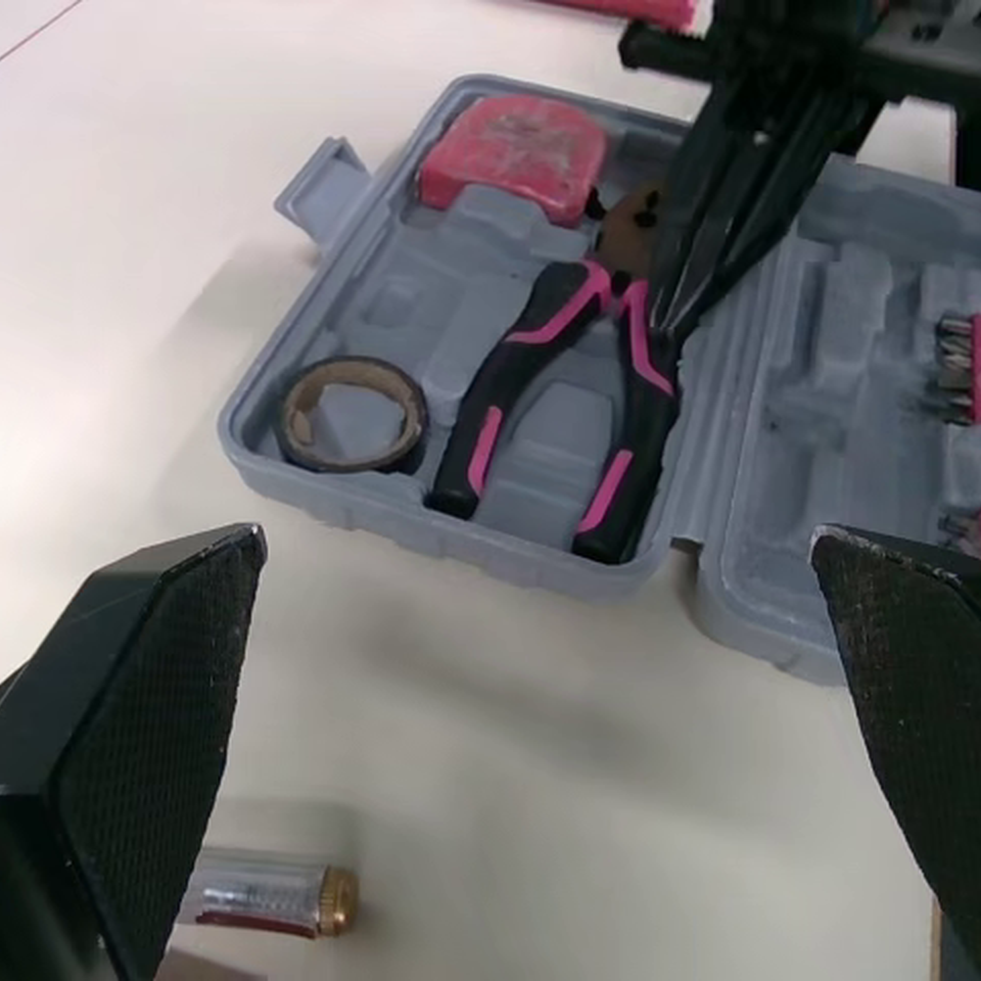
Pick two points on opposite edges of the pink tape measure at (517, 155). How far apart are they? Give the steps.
True size ≈ 5.9 cm
Endpoints: (436, 144), (602, 168)
Size in pixels = √((602 - 436)² + (168 - 144)²) = 168 px
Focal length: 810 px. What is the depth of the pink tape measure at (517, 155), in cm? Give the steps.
Distance = focal length × true size / size in pixels = 810 × 5.9 / 168 = 28.4 cm
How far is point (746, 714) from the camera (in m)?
0.19
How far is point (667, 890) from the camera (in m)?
0.17
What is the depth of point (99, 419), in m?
0.23
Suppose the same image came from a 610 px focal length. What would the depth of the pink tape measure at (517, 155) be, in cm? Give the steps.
Distance = focal length × true size / size in pixels = 610 × 5.9 / 168 = 21.4 cm
